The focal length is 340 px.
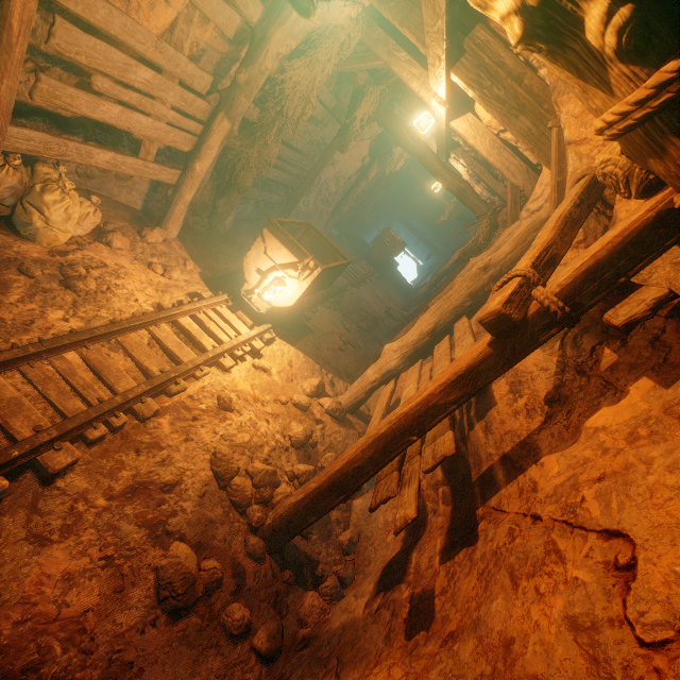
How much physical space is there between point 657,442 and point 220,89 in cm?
579

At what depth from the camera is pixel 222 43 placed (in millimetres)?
4371

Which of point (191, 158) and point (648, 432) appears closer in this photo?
point (648, 432)

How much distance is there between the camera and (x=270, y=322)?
214 inches

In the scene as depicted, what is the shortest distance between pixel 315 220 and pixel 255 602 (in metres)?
11.0

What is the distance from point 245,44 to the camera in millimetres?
4598

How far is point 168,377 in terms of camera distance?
340 cm

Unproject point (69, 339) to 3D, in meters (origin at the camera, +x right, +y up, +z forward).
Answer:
(-2.37, 0.00, 2.98)

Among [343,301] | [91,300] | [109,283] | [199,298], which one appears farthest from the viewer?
[343,301]

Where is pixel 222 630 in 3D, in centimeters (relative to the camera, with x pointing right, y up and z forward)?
(-83, -206, 241)

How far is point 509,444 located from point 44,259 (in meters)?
4.81

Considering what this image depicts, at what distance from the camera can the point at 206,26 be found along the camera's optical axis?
4.09 m

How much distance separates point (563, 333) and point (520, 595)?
1.80 meters

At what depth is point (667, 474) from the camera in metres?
1.29

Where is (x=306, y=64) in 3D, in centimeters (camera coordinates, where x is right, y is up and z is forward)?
(-51, 418, 515)

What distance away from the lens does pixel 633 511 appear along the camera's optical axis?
1.30 meters

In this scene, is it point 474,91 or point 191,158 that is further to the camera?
point 191,158

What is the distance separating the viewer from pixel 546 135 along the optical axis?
3.56 meters

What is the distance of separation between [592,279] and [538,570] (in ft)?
4.61

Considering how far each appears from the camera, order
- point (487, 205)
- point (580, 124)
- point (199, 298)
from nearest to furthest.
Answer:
point (580, 124), point (199, 298), point (487, 205)

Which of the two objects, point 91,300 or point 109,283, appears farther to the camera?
point 109,283

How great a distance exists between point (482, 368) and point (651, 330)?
98cm

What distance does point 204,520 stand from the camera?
9.07 feet
